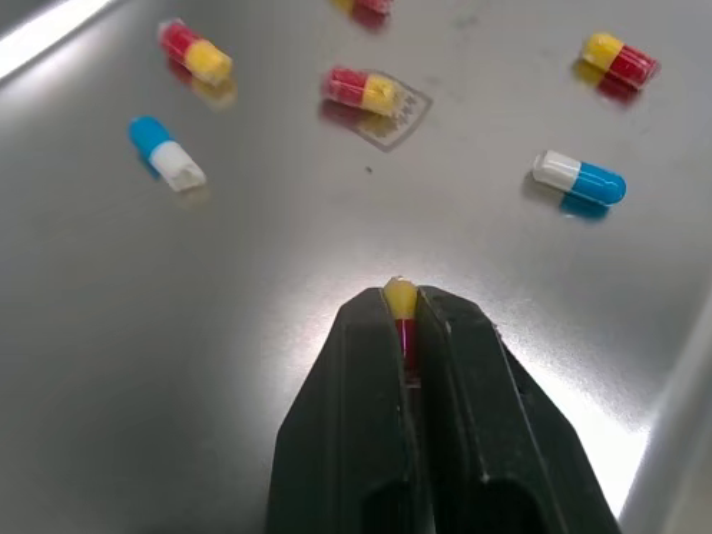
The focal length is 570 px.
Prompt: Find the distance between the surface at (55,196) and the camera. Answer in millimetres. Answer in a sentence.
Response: Along the camera's viewing axis, the surface at (55,196) is 121 mm out.

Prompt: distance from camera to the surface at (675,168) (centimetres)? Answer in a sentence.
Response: From the viewpoint of this photo, the surface at (675,168) is 13.1 cm away.

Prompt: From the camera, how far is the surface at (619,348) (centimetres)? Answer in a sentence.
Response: From where the picture was taken, the surface at (619,348) is about 11.1 cm away.

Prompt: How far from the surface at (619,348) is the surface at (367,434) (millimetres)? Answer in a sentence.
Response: The distance of the surface at (367,434) from the surface at (619,348) is about 69 mm.

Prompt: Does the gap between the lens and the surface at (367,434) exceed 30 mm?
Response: yes

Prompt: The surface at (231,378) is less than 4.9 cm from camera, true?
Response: no

